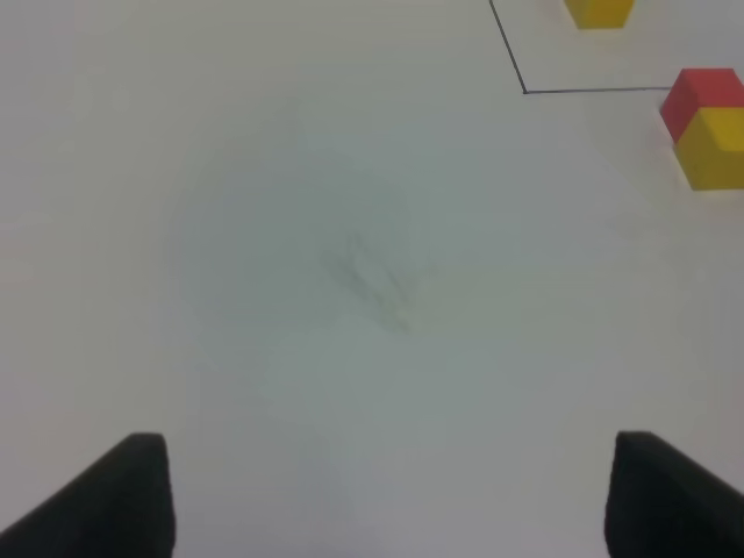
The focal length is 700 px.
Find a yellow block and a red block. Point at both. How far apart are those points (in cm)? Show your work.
Yellow block: pixel (712, 144), depth ≈ 42.0 cm
Red block: pixel (699, 87), depth ≈ 43.7 cm
Offset across the image ≈ 3.8 cm
Depth offset = 43.7 - 42.0 = 1.7 cm
Total distance = √(offset across the image² + depth offset²) = √(3.8² + 1.7²) = 4.2 cm
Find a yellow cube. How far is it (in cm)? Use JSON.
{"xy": [587, 18], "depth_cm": 51.0}
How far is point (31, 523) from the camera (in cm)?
8.9
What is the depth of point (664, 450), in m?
0.11
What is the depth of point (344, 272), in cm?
37.0
